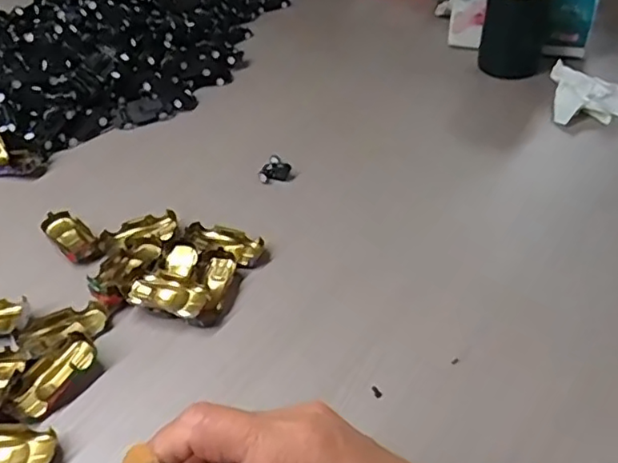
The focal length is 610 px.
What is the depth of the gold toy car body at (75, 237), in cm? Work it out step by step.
Opposite edges: (49, 212), (95, 260)
Physical size ≈ 5.6 cm
Size in the image = sqrt((95 - 49)^2 + (260 - 212)^2) = 66 px
Depth = focal length * physical size / size in the image = 610 * 5.6 / 66 = 51.8 cm
